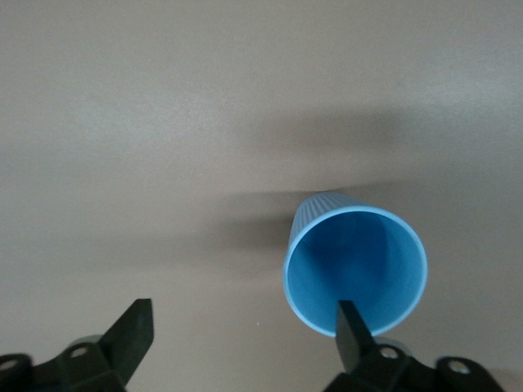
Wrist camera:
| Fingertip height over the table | 12.2 cm |
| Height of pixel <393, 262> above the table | 6.9 cm |
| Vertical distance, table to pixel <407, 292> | 9.8 cm |
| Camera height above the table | 26.8 cm |
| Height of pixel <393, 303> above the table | 9.5 cm |
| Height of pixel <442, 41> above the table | 0.0 cm |
